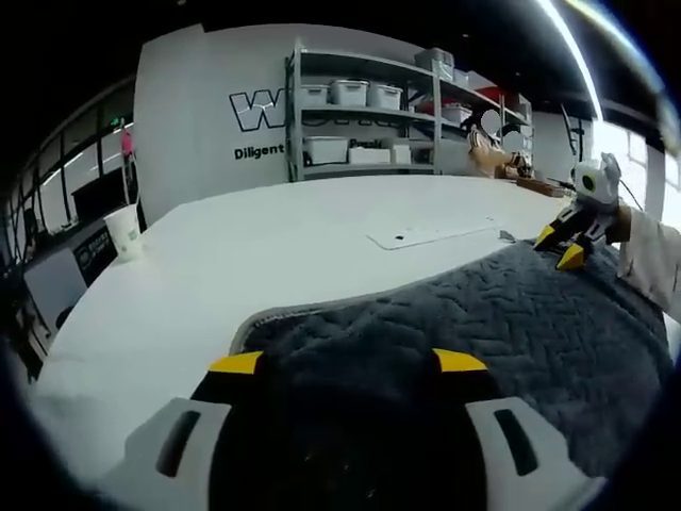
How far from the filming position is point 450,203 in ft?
1.485

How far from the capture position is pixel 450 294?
0.519 feet

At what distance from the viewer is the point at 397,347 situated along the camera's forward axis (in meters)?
0.104

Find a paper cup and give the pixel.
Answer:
(126, 231)

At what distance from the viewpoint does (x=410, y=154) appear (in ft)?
7.830

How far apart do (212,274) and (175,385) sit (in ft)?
0.460

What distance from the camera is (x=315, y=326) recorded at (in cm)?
13.7

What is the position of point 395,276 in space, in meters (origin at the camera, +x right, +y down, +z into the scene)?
(0.047, 0.019, 0.204)

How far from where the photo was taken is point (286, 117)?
202.8 centimetres

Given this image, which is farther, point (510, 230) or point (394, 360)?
point (510, 230)

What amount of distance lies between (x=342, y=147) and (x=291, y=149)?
558mm

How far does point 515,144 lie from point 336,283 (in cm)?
229.2

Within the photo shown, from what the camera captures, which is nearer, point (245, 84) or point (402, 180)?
point (402, 180)

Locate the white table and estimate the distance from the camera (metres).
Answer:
[266, 245], 0.276 metres

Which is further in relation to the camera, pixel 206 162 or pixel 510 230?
pixel 206 162

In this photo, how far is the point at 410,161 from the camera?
240.8 cm

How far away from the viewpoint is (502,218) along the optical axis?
37.0 centimetres

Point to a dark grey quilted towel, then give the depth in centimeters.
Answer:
(479, 309), 14.4 centimeters

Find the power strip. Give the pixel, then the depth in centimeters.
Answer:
(431, 230), 30.4 centimeters

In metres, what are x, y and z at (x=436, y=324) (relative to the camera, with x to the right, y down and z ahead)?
(0.053, 0.040, 0.118)

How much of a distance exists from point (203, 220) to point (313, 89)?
186.5 cm
